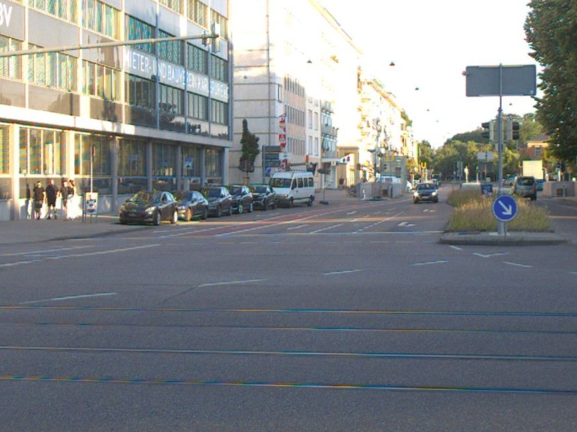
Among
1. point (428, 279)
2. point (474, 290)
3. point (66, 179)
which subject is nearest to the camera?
point (474, 290)

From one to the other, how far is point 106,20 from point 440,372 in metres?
52.7

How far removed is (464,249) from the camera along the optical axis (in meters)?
24.2

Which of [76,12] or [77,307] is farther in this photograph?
[76,12]

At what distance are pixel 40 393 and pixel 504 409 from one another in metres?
3.20

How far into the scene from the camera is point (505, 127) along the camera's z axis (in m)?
31.3

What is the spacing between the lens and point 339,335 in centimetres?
1029

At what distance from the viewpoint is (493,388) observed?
7.91m

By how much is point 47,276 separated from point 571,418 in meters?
11.9

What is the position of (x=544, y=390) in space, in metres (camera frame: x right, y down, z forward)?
(1.82, 1.18, 7.73)

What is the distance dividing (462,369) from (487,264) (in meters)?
11.3

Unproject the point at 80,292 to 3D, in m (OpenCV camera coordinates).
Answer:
(-2.79, 0.98, 14.43)

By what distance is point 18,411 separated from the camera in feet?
23.3

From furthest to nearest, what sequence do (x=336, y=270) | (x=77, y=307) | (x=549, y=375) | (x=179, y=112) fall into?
(x=179, y=112)
(x=336, y=270)
(x=77, y=307)
(x=549, y=375)

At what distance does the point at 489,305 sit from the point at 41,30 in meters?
40.8

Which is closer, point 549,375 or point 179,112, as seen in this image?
point 549,375

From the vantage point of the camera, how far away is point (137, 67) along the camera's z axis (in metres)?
63.5

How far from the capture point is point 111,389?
7.80 m

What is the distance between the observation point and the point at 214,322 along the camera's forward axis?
11554 mm

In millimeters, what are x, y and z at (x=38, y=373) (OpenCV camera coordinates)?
(-2005, 1201, 8641)

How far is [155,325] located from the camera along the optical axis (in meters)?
11.3

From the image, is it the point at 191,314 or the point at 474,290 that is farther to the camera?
the point at 474,290

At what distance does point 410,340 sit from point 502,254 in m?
13.1
